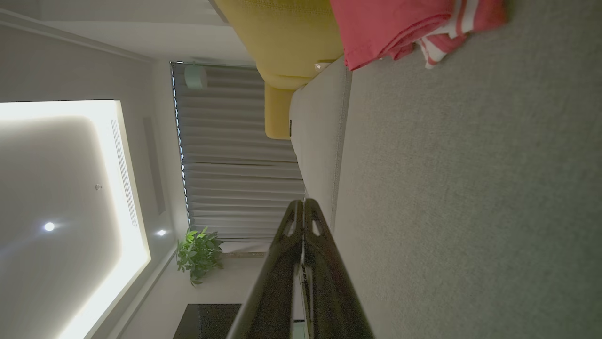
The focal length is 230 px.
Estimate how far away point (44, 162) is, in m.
1.84
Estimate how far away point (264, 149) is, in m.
3.88
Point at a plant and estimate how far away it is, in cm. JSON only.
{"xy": [199, 251], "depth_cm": 337.9}
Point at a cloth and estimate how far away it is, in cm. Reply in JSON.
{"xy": [383, 25], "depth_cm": 17.4}
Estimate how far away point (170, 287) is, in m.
3.15
